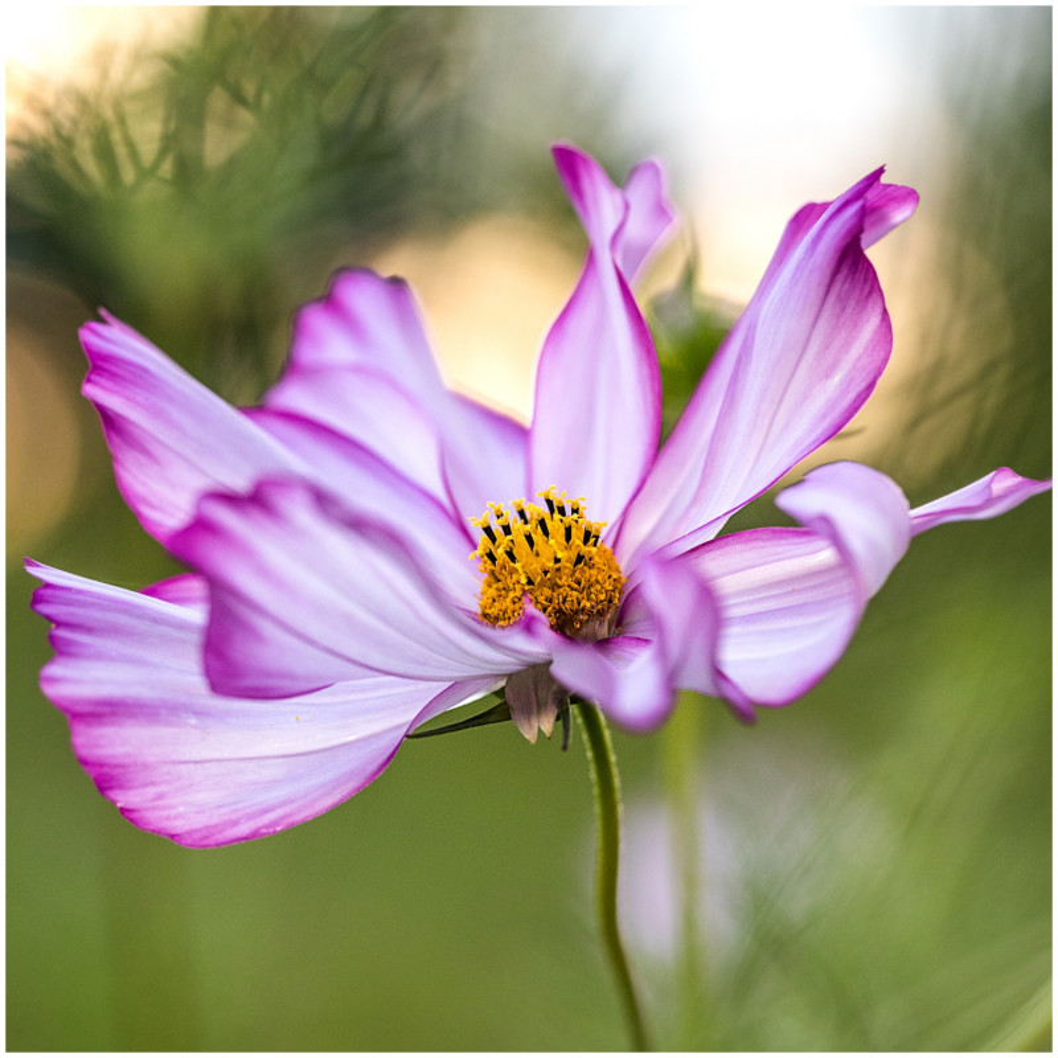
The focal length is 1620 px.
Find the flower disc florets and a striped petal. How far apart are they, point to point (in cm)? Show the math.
Flower disc florets: at (548, 566), depth: about 13.8 cm
Striped petal: at (776, 373), depth: about 11.9 cm
Offset across the image: about 2.2 cm
Depth offset = 13.8 - 11.9 = 1.9 cm
Straight-line distance = sqrt(offset across the image^2 + depth offset^2) = sqrt(2.2^2 + 1.9^2) = 2.9 cm
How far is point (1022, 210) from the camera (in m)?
0.19
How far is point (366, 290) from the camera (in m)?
0.16
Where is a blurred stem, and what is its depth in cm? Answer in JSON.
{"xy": [687, 854], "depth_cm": 16.7}
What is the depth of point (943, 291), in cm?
19.1
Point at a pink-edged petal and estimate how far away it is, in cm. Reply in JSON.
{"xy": [206, 730], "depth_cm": 12.0}
